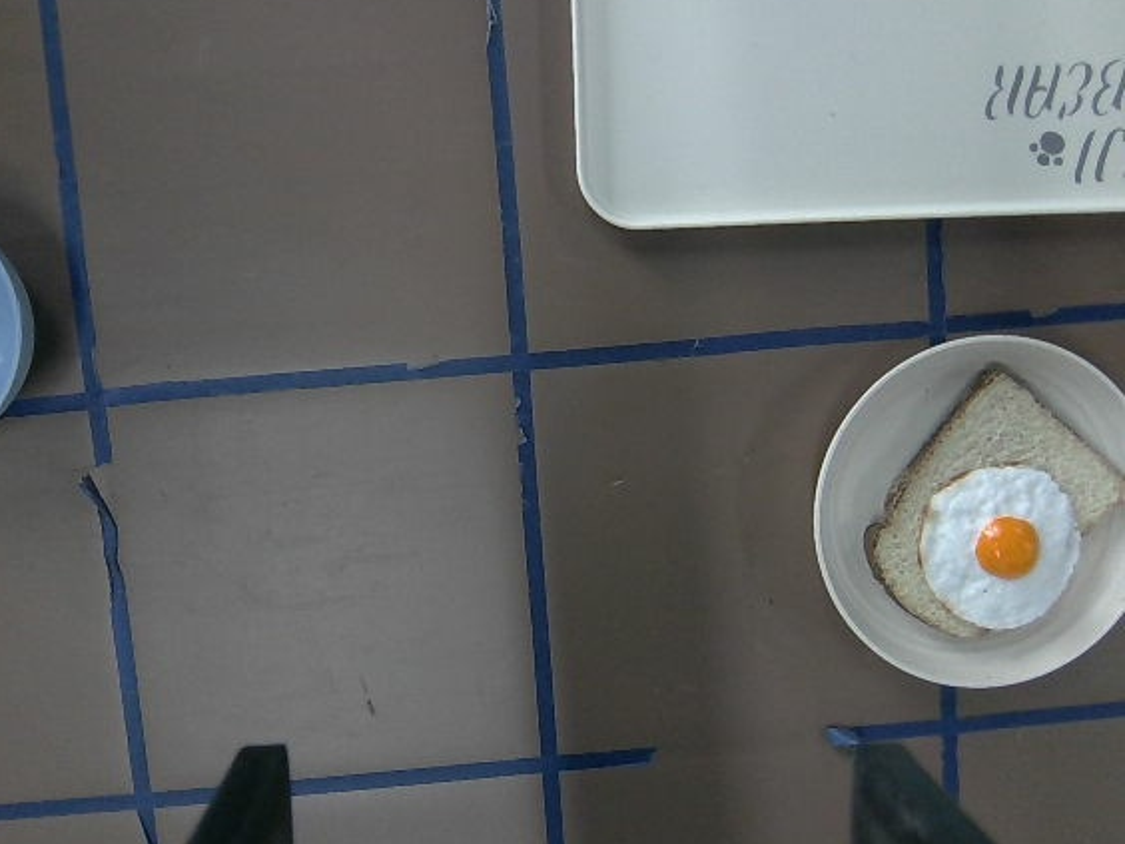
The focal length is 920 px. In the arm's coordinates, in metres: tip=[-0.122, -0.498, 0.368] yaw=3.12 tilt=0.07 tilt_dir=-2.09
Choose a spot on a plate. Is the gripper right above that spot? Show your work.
Plate: pixel (854, 573)
Where the gripper would land: (497, 505)
Offset right in the image ≈ 0.202 m
Offset up in the image ≈ -0.043 m
Image right, in the arm's axes = (cos(yaw), sin(yaw)) = (cos(3.12), sin(3.12)) = (-1.000, 0.022)
Image up, in the arm's axes = (-sin(yaw), cos(yaw)) = (-0.022, -1.000)
Move = offset right × image right + offset up × image up = 0.202 × (-1.000, 0.022) + (-0.043) × (-0.022, -1.000) = (-0.201, 0.047) m
New position = tip + move = (-0.122, -0.498) + (-0.201, 0.047) = (-0.323, -0.451) m
Distance to move = √((-0.201)² + 0.047²) = 0.206 m
Lined up (within 0.02 m)? 0.206 ≥ 0.02, so no
